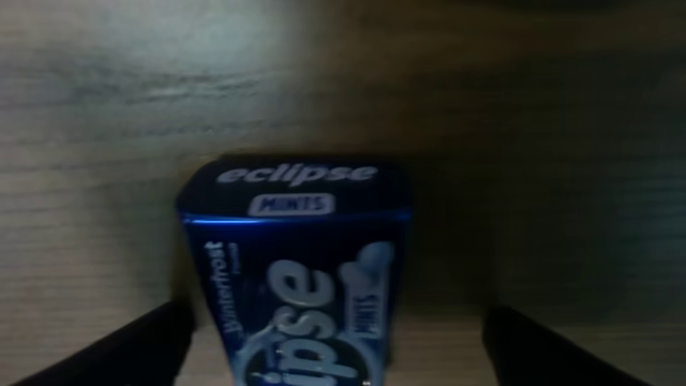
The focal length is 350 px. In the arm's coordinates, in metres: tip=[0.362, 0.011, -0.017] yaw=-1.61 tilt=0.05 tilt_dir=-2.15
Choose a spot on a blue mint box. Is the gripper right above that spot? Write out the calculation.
Blue mint box: at (300, 280)
Spot straight below the gripper: (342, 304)
Gap right in the image ≈ -0.008 m
Gap up in the image ≈ 0.033 m
Image right, in the arm's axes = (cos(yaw), sin(yaw)) = (cos(-1.61), sin(-1.61)) = (-0.039, -0.999)
Image up, in the arm's axes = (-sin(yaw), cos(yaw)) = (0.999, -0.039)
Move = gap right × image right + gap up × image up = -0.008 × (-0.039, -0.999) + 0.033 × (0.999, -0.039) = (0.033, 0.007) m
Target = tip + move = (0.362, 0.011) + (0.033, 0.007) = (0.395, 0.018) m
Distance to move = √(0.033² + 0.007²) = 0.034 m
Lined up (within 0.02 m)? 0.034 ≥ 0.02, so no
